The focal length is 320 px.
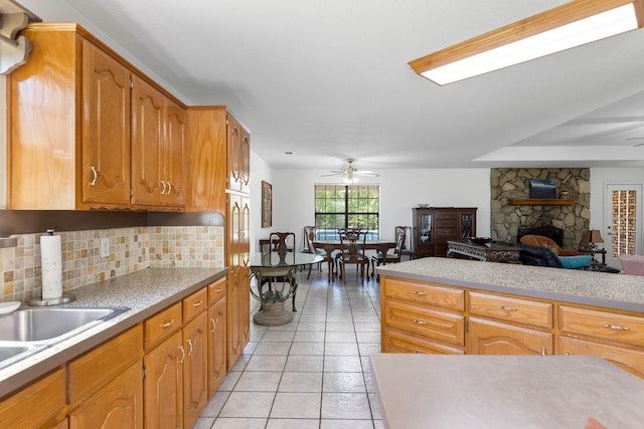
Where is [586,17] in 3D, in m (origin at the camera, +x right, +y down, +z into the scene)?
(0.99, -0.74, 1.18)

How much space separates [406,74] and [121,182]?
6.91 ft

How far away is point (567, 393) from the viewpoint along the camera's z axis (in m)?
0.73

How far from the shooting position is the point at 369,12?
1714 mm

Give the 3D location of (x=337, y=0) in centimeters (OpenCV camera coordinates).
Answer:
(8, -110, 162)

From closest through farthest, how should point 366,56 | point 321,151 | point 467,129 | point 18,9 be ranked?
1. point 18,9
2. point 366,56
3. point 467,129
4. point 321,151

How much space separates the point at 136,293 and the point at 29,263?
0.47 m

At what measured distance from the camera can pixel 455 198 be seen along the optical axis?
24.3ft

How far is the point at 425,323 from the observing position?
7.20 feet

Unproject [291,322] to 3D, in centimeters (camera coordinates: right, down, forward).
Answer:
(-36, 126, 370)

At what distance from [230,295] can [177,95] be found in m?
1.87

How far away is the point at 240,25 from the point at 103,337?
67.5 inches

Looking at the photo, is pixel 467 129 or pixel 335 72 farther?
pixel 467 129

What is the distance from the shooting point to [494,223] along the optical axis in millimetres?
7254

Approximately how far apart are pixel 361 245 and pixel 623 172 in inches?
251

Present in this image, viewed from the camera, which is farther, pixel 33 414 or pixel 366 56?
pixel 366 56

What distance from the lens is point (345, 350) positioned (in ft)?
9.68

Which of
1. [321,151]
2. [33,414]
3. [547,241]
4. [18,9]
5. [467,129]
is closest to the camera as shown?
[33,414]

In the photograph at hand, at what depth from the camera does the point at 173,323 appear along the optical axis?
162 cm

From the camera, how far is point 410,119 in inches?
143

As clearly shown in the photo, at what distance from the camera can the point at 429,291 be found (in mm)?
2172

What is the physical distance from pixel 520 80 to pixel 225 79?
7.95 feet

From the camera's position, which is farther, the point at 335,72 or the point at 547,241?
the point at 547,241
